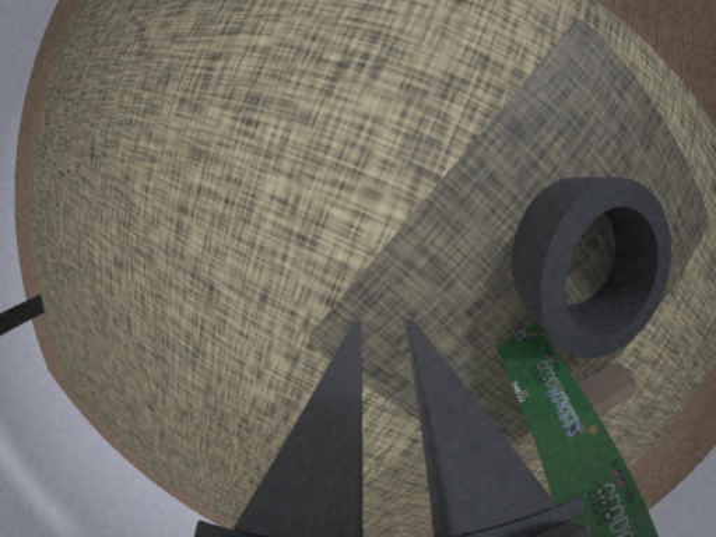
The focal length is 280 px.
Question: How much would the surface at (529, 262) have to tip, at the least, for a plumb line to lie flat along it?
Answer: around 0°

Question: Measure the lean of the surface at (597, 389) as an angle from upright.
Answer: around 0°

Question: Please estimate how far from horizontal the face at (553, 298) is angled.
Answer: around 0°

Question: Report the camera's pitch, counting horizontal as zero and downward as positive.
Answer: around 70°

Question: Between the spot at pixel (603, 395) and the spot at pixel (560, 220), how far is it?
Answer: around 166mm

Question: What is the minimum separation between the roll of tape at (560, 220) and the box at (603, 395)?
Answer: around 65mm

